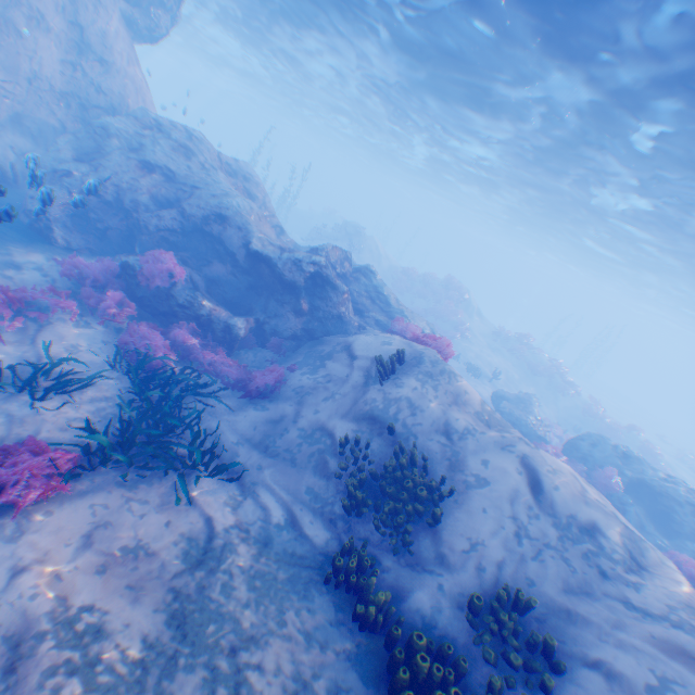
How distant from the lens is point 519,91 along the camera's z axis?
14.1 m

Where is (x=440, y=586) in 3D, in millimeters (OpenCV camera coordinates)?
(1594, 4110, 5965)

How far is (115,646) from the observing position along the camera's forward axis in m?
3.98

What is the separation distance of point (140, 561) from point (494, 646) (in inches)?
214

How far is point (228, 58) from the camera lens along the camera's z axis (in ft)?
114

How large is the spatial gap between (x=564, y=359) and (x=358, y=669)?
217 feet

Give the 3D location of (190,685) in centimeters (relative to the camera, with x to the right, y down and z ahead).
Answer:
(-176, 379, 389)

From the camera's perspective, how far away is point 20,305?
830 centimetres

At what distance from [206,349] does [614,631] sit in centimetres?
1064

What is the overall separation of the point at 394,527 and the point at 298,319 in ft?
23.7

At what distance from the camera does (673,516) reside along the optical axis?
13.0 meters

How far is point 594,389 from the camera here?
148 ft

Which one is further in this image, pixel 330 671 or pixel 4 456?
pixel 4 456

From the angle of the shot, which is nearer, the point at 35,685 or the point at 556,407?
the point at 35,685

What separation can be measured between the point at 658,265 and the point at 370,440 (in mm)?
32249

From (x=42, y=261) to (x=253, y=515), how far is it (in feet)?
30.6

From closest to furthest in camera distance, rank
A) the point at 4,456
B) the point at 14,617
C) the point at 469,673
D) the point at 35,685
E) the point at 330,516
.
the point at 35,685, the point at 14,617, the point at 469,673, the point at 4,456, the point at 330,516

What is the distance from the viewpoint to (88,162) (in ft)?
40.3

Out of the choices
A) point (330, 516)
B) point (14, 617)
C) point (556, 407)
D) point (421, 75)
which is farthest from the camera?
point (556, 407)

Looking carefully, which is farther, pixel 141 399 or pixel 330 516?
pixel 141 399

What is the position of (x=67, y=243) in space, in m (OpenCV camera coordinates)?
(-8.63, -3.20, 10.73)

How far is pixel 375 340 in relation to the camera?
1090cm

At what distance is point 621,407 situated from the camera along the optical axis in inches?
1654
